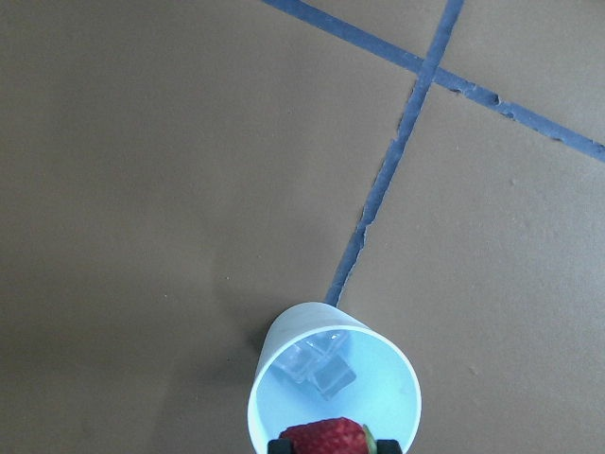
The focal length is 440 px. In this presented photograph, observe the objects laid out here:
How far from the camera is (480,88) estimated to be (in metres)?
0.27

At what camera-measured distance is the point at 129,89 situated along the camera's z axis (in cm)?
24.9

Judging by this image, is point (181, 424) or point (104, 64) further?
point (181, 424)

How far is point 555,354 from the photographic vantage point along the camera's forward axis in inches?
11.63

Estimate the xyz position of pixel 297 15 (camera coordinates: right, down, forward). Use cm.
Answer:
(-0.3, -12.5, 25.6)

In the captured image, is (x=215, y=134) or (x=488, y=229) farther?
(x=488, y=229)

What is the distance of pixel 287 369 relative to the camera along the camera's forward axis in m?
0.27

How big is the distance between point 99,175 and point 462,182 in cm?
21.8

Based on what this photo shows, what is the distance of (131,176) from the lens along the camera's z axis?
0.833 feet

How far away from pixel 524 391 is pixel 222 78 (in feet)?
0.92

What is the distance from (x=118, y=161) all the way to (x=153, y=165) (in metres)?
0.02

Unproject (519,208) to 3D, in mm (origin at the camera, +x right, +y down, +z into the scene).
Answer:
(139, -14, 283)

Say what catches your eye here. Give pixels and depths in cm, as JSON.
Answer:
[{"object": "cup", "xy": [389, 387], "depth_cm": 22.5}, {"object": "strawberry", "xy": [324, 439], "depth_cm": 14.8}]

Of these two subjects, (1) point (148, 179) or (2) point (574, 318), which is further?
(2) point (574, 318)

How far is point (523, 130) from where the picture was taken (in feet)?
0.91

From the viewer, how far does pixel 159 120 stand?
253 millimetres

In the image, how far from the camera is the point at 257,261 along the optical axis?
0.27m

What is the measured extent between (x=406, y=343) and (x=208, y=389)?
127mm
